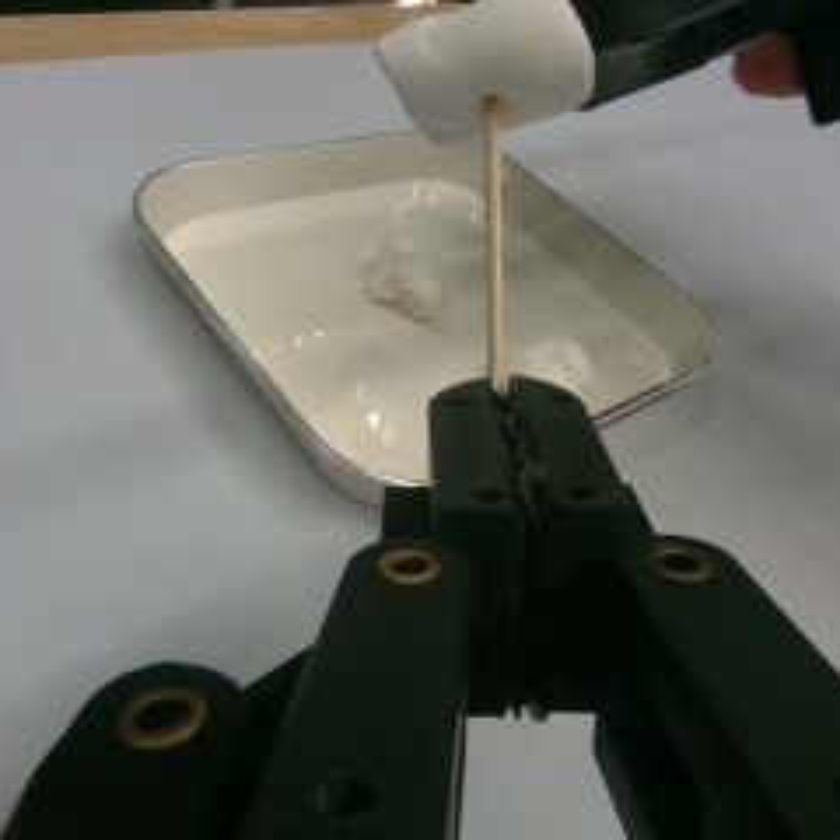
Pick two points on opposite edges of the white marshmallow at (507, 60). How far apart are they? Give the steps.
Physical size ≈ 4.0 cm
Opposite edges: (402, 92), (586, 38)
Apparent size = √((586 - 402)² + (92 - 38)²) = 192 px
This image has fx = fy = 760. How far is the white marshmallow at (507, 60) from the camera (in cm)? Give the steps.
Depth = focal length × physical size / apparent size = 760 × 4.0 / 192 = 15.8 cm
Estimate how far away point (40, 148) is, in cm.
26.9
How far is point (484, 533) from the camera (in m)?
0.080
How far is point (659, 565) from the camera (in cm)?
7.4
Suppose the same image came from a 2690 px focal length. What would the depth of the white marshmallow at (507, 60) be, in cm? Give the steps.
Depth = focal length × physical size / apparent size = 2690 × 4.0 / 192 = 56.0 cm
